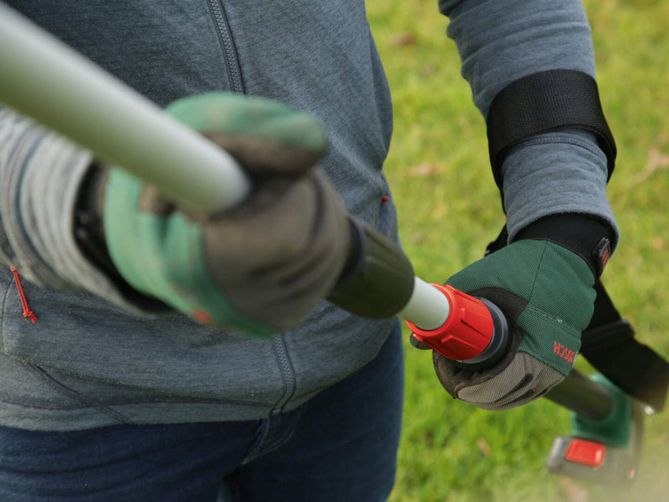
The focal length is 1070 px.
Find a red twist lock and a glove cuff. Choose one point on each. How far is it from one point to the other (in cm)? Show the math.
Red twist lock: pixel (459, 326), depth ≈ 78.2 cm
Glove cuff: pixel (574, 237), depth ≈ 84.7 cm
Gap across the image ≈ 11.7 cm
Depth gap = 84.7 − 78.2 = 6.5 cm
Straight-line distance = √(gap across the image² + depth gap²) = √(11.7² + 6.5²) = 13.4 cm
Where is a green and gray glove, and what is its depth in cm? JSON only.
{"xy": [244, 237], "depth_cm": 56.5}
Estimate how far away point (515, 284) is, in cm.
83.3
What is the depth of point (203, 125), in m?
0.567
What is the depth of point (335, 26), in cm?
80.8
